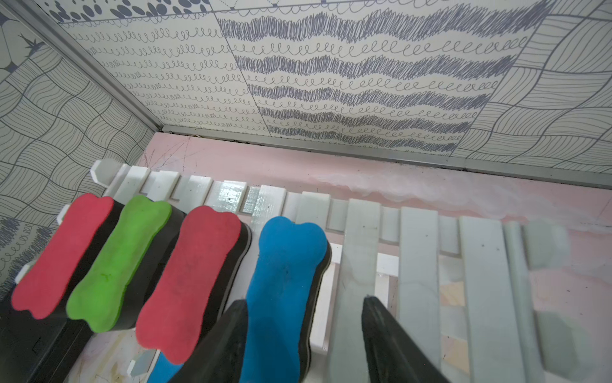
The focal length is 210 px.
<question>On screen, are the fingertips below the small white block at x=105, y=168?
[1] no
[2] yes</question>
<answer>2</answer>
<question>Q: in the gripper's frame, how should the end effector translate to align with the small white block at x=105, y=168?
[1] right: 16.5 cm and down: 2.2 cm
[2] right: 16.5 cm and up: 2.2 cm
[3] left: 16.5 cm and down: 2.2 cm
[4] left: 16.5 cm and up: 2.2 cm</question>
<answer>4</answer>
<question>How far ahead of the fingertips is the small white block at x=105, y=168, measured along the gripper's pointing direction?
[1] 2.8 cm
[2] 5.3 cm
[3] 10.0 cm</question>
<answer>3</answer>
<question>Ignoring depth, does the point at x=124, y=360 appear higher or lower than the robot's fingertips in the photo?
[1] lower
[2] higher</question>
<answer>1</answer>
